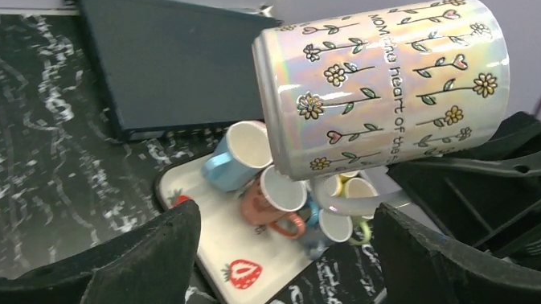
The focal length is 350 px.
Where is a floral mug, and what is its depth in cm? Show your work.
Location: (383, 81)
Edges: (267, 129), (508, 89)
Apparent span = √((508 - 267)² + (129 - 89)²) = 244 px
Physical span ≈ 11.9 cm
Depth = focal length × physical span / apparent span = 350 × 11.9 / 244 = 17.1 cm
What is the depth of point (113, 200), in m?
0.49
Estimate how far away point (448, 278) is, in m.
0.08
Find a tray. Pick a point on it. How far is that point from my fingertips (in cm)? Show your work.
Where the fingertips would meet: pixel (285, 207), depth ≈ 14.9 cm
Tray: pixel (246, 252), depth ≈ 56.9 cm
Ahead = object depth - fingertip depth = 56.9 - 14.9 = 42.0 cm
Right of the fingertips ≈ -7.1 cm
Down from the fingertips ≈ 12.5 cm
Straight-line distance = √(ahead² + right² + down²) = √(42.0² + (-7.1)² + 12.5²) = 44.4 cm
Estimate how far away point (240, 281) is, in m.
0.54
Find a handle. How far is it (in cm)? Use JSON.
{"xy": [293, 218], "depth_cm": 55.0}
